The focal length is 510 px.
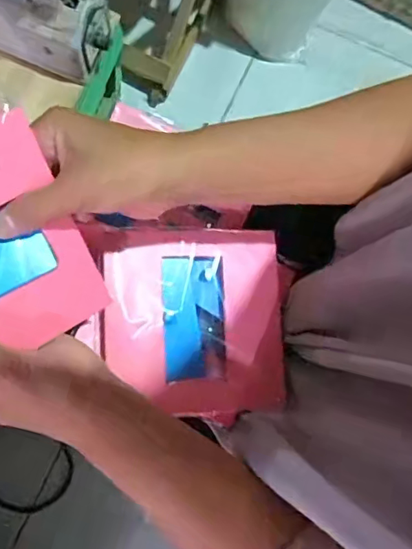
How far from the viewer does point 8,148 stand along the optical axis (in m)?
0.28

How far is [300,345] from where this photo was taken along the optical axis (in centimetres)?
40.2

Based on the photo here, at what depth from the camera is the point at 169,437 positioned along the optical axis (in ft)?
1.06

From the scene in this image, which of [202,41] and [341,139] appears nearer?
[341,139]

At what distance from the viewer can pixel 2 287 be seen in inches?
11.59

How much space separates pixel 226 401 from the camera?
1.319 feet

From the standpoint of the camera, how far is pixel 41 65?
569 mm

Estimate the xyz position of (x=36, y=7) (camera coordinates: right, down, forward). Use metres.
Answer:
(-0.176, -0.278, 0.501)

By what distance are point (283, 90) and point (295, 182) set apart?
0.77 meters

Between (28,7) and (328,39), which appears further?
(328,39)

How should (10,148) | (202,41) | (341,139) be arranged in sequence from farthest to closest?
(202,41), (341,139), (10,148)

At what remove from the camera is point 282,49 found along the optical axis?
3.125ft

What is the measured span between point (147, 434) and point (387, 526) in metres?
0.14

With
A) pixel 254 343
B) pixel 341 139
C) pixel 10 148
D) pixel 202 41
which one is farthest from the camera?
pixel 202 41

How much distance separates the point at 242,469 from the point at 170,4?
0.89 meters

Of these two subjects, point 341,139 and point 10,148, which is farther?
point 341,139

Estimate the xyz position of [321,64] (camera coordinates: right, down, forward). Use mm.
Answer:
(208, -396, 998)

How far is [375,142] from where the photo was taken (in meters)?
0.34

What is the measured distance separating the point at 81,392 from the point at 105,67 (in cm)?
45.4

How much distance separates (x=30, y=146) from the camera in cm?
28.6

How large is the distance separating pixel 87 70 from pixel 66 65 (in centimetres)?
2.4

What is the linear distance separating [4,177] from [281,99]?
0.86m

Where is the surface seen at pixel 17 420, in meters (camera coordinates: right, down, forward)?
(-0.116, 0.089, 0.302)
